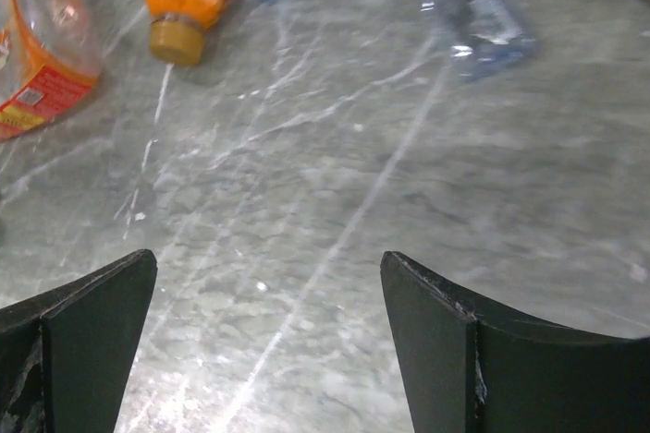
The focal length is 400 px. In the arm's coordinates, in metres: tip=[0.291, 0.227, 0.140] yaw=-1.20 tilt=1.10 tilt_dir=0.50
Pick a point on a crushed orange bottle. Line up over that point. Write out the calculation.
Crushed orange bottle: at (185, 10)
Going straight down, the gripper lands at: (324, 277)
Gap right in the image ≈ -0.090 m
Gap up in the image ≈ 0.192 m
Image right, in the arm's axes = (cos(yaw), sin(yaw)) = (cos(-1.20), sin(-1.20)) = (0.362, -0.932)
Image up, in the arm's axes = (-sin(yaw), cos(yaw)) = (0.932, 0.362)
Move = gap right × image right + gap up × image up = -0.090 × (0.362, -0.932) + 0.192 × (0.932, 0.362) = (0.146, 0.153) m
Goal = tip + move = (0.291, 0.227) + (0.146, 0.153) = (0.437, 0.380) m
Distance to move = √(0.146² + 0.153²) = 0.211 m
Lined up before the move (within 0.02 m)? 0.211 ≥ 0.02, so no
